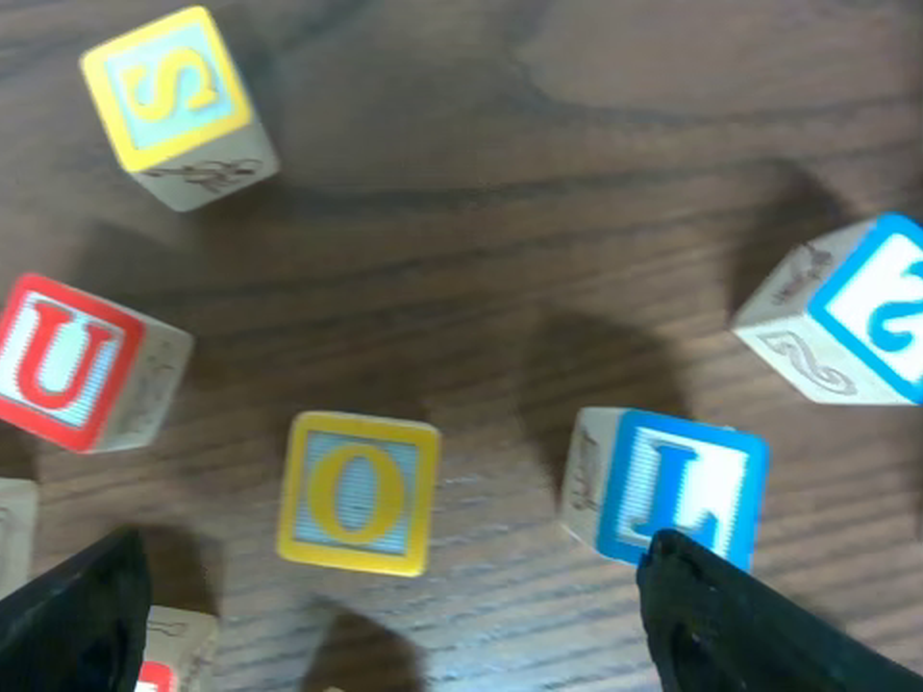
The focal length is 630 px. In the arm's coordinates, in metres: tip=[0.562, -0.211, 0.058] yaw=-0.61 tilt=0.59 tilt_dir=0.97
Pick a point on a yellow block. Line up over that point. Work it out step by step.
Yellow block: at (360, 460)
Spot straight below the gripper: (384, 536)
Gap right in the picture: about -0.005 m
Gap up in the picture: about 0.015 m
Picture right, in the arm's axes = (cos(yaw), sin(yaw)) = (cos(-0.61), sin(-0.61)) = (0.820, -0.573)
Picture up, in the arm's axes = (-sin(yaw), cos(yaw)) = (0.573, 0.820)
Move = gap right * picture right + gap up * picture up = -0.005 * (0.820, -0.573) + 0.015 * (0.573, 0.820) = (0.004, 0.015) m
Goal = tip + move = (0.562, -0.211) + (0.004, 0.015) = (0.566, -0.196) m
Distance to move = sqrt(0.004^2 + 0.015^2) = 0.016 m
Lined up already (within 0.02 m)? 0.016 < 0.02, so yes
